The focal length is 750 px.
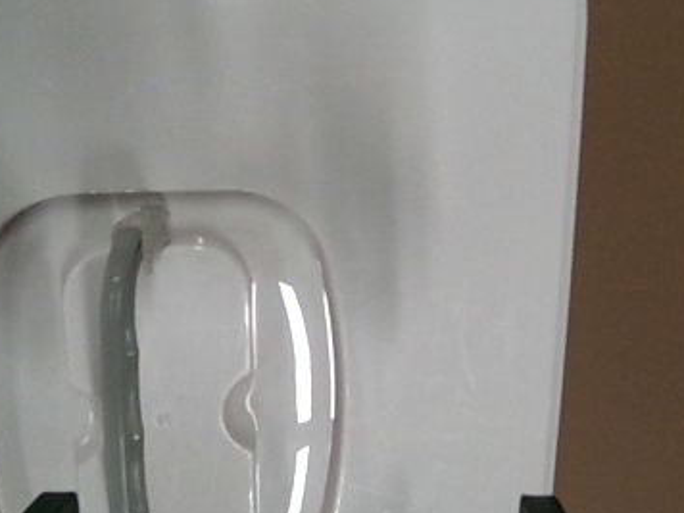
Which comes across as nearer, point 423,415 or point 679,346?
point 423,415

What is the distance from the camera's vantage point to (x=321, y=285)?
0.202 metres

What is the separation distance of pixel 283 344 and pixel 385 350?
0.029m

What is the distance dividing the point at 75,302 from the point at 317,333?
0.211ft

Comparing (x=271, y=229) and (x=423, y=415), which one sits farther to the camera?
(x=423, y=415)

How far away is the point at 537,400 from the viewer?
223 millimetres

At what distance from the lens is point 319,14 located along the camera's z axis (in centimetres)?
18.4

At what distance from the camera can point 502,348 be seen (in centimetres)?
21.7

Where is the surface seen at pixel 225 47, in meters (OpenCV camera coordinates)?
(-0.028, -0.051, 0.182)

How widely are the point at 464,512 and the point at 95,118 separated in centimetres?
15.6

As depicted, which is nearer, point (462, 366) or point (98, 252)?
point (98, 252)

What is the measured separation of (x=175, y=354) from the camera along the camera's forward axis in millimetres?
199

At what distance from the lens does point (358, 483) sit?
22.1cm

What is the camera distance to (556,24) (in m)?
0.195

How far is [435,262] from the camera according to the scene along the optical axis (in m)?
0.206

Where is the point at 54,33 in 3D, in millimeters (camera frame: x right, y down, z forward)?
(-68, -52, 175)

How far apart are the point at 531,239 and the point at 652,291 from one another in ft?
0.683
